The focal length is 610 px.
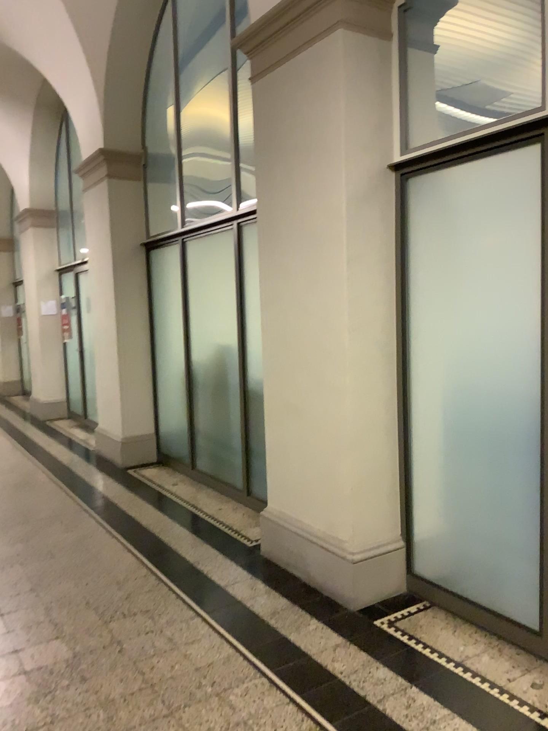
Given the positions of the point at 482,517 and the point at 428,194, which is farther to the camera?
the point at 428,194

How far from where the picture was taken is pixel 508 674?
243 cm

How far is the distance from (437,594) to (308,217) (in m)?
2.00

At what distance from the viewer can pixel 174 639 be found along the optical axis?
2760 millimetres

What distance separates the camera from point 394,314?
3.11 metres

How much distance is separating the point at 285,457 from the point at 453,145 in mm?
1847

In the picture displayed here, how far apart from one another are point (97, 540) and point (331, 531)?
1.72m

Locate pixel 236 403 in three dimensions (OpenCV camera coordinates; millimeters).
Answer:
(-275, 345, 4645)

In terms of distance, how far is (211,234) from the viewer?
4891 mm

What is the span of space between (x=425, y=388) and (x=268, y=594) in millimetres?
1351

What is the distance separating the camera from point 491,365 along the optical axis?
267 centimetres

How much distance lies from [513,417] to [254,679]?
1531mm

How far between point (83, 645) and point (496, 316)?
2337 mm

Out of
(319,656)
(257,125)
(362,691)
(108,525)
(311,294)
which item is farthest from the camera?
(108,525)

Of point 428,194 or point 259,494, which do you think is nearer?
point 428,194

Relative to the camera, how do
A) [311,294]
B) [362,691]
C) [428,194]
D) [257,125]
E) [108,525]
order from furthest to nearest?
[108,525] → [257,125] → [311,294] → [428,194] → [362,691]

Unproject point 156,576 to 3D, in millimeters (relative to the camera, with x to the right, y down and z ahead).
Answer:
(-655, 1239, 3434)

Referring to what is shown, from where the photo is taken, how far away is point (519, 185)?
8.18 feet

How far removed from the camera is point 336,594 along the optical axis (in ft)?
10.1

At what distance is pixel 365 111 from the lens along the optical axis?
9.73 ft

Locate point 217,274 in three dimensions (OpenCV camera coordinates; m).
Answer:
(-0.44, -0.66, 4.84)

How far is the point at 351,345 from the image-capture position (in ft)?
9.83
